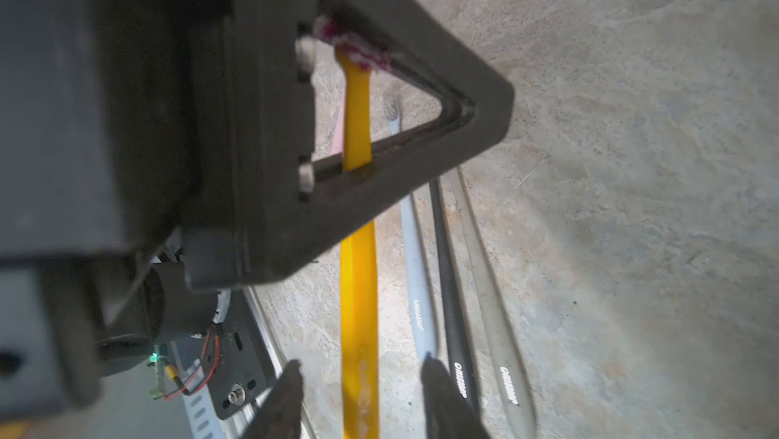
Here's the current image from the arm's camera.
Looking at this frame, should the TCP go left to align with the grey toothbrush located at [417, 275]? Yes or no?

No.

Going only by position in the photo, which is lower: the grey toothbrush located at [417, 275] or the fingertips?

The fingertips.

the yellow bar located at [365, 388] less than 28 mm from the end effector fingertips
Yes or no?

Yes.

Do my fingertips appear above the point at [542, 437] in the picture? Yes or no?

Yes.

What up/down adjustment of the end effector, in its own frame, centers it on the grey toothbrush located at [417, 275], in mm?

Down by 58 mm.

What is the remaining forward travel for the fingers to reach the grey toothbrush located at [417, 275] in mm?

About 113 mm.

